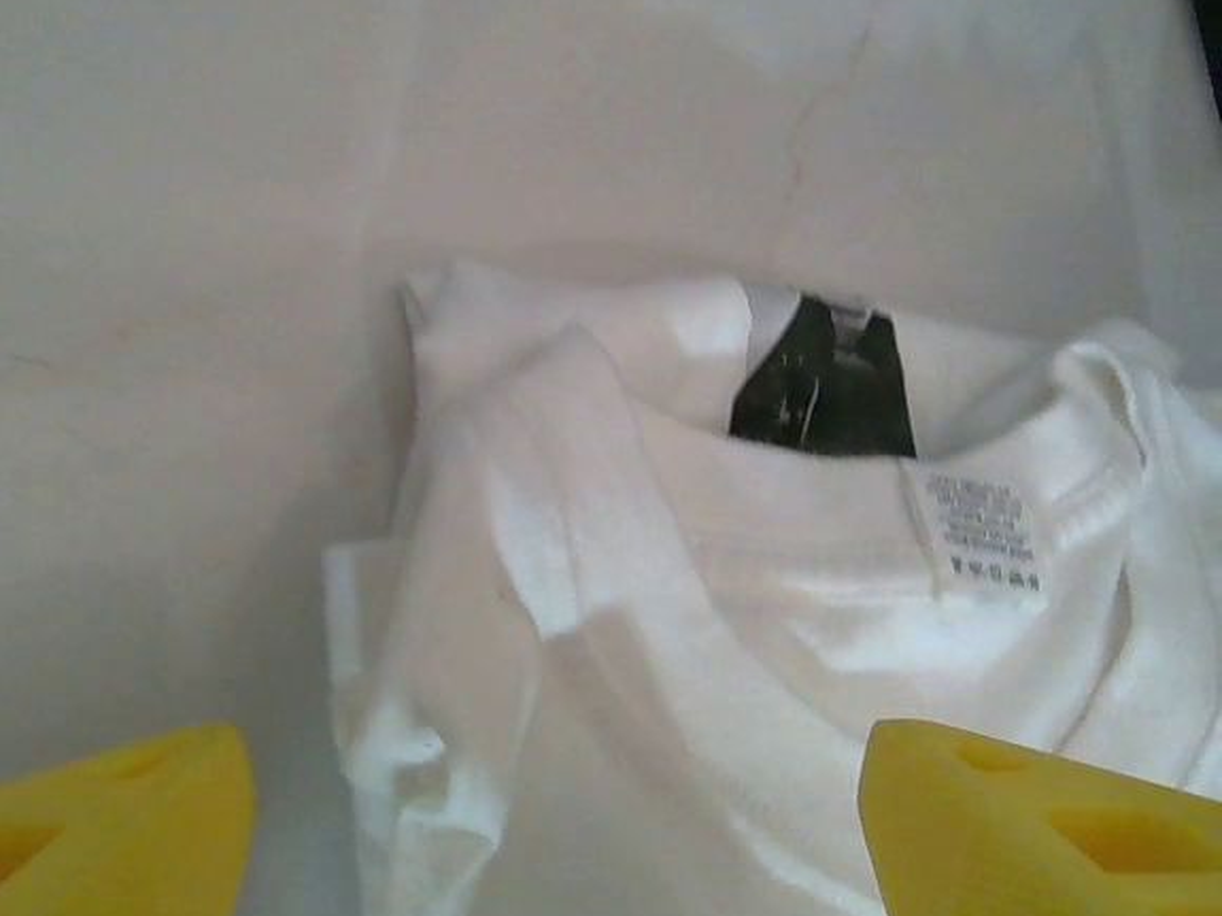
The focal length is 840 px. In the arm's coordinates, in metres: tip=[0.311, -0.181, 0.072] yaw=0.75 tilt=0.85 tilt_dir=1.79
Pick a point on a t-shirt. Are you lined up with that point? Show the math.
T-shirt: pixel (623, 645)
Going straight down, the gripper lands at: (397, 736)
Gap right in the image ≈ 0.024 m
Gap up in the image ≈ 0.014 m
Image right, in the arm's axes = (cos(yaw), sin(yaw)) = (cos(0.75), sin(0.75)) = (0.732, 0.682)
Image up, in the arm's axes = (-sin(yaw), cos(yaw)) = (-0.682, 0.732)
Move = gap right × image right + gap up × image up = 0.024 × (0.732, 0.682) + 0.014 × (-0.682, 0.732) = (0.008, 0.027) m
New position = tip + move = (0.311, -0.181) + (0.008, 0.027) = (0.319, -0.154) m
Distance to move = √(0.008² + 0.027²) = 0.028 m
Lined up (within 0.02 m)? 0.028 ≥ 0.02, so no
